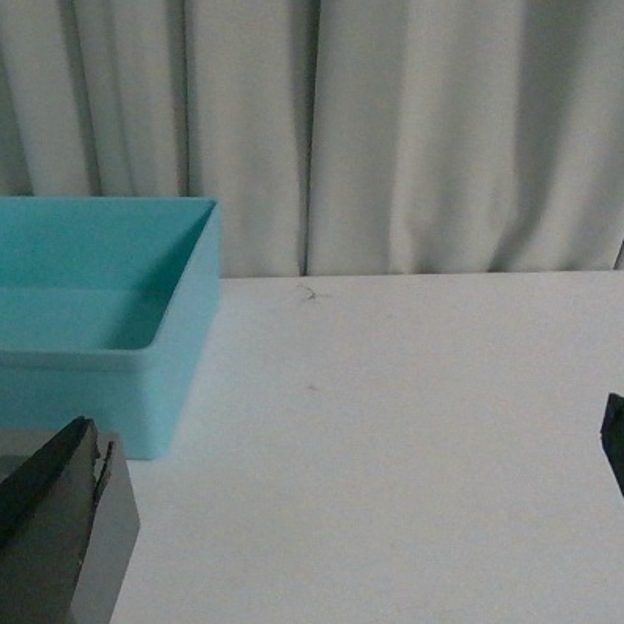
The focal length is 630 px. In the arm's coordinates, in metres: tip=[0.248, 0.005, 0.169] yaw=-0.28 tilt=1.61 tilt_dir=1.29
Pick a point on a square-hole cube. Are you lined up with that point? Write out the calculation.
Square-hole cube: pixel (111, 542)
Where the gripper would land if it went straight down: below the picture
Error right in the picture ~ -0.106 m
Error up in the picture ~ 0.163 m
Picture right, in the arm's axes = (cos(yaw), sin(yaw)) = (cos(-0.28), sin(-0.28)) = (0.961, -0.276)
Picture up, in the arm's axes = (-sin(yaw), cos(yaw)) = (0.276, 0.961)
Move = error right * picture right + error up * picture up = -0.106 * (0.961, -0.276) + 0.163 * (0.276, 0.961) = (-0.057, 0.186) m
Goal = tip + move = (0.248, 0.005) + (-0.057, 0.186) = (0.191, 0.191) m
Length of the move = sqrt((-0.057)**2 + 0.186**2) = 0.195 m
Lined up (within 0.02 m)? 0.195 >= 0.02, so no
